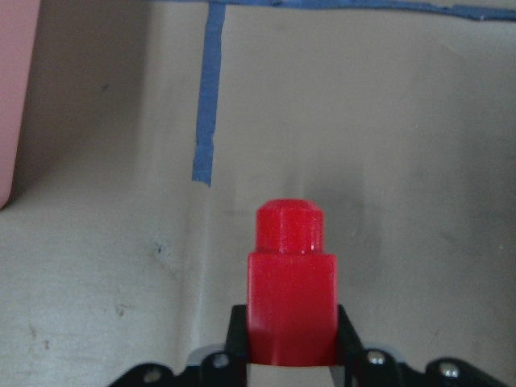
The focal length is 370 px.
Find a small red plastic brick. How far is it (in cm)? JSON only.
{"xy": [291, 272], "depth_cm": 13.3}
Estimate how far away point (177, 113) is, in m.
0.20
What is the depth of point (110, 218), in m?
0.20
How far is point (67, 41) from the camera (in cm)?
20.5
